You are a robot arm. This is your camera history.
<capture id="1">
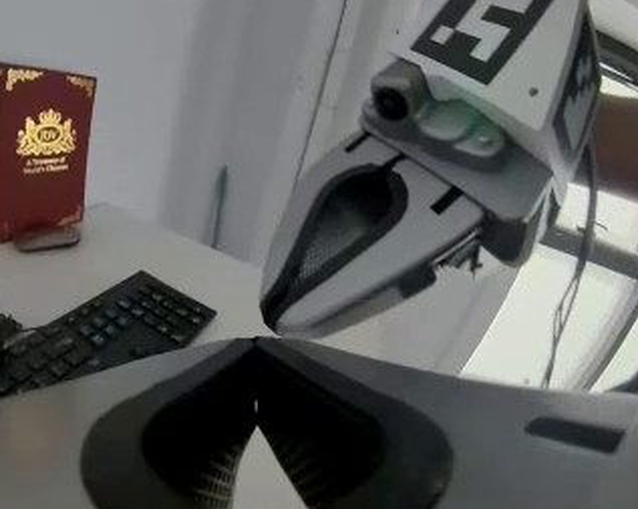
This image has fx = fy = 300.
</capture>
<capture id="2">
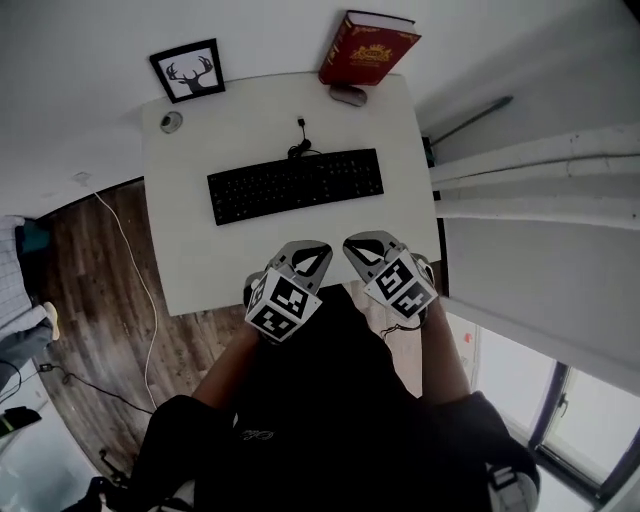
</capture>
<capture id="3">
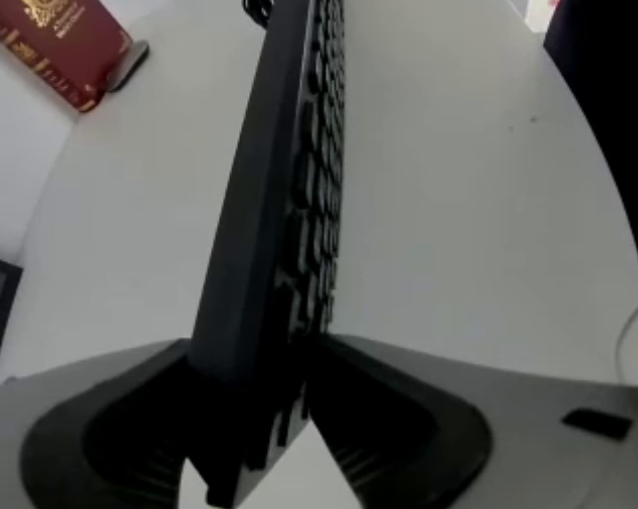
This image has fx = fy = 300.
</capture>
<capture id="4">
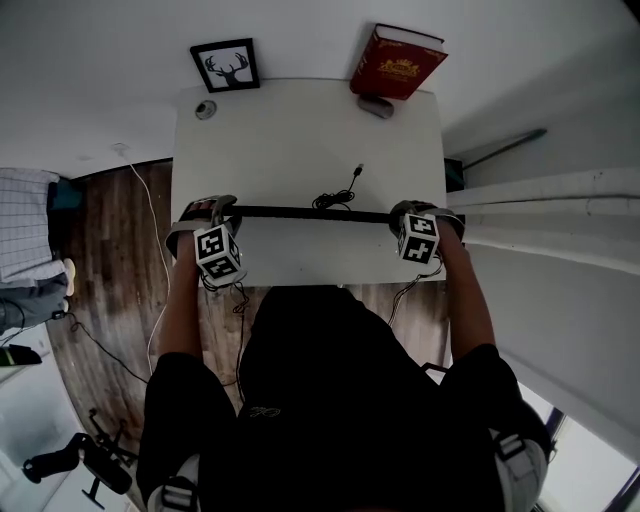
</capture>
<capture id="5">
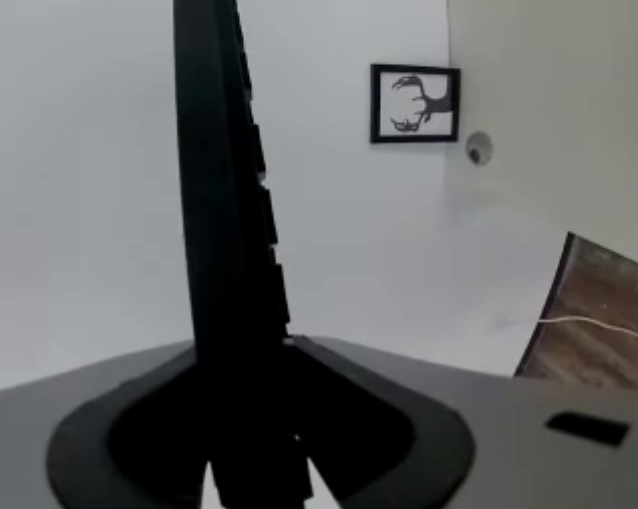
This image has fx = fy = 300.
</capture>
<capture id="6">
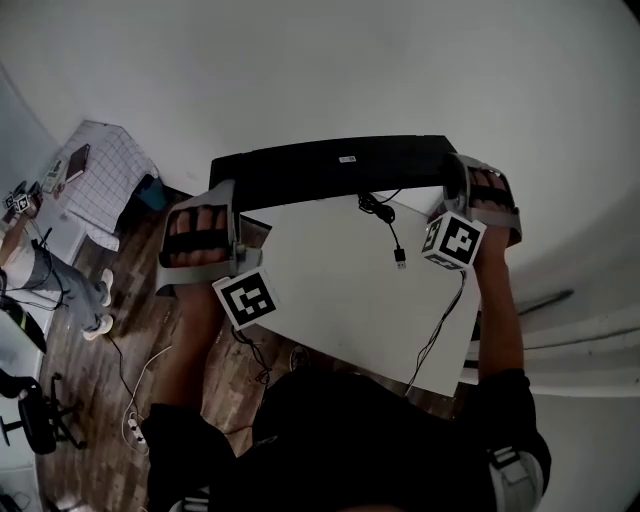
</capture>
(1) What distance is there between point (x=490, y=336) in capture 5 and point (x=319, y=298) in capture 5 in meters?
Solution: 0.712
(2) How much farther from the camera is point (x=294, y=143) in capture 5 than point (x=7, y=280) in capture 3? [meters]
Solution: 0.248
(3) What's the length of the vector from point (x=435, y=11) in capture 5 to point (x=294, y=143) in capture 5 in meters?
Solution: 0.390
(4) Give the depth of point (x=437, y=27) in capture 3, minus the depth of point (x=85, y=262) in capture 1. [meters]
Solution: -0.132
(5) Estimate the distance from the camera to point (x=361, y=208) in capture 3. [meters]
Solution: 0.192
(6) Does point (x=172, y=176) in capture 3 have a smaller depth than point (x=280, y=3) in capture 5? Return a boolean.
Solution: True
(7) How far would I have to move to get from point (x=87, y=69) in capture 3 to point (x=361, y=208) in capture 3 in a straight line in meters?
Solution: 0.441
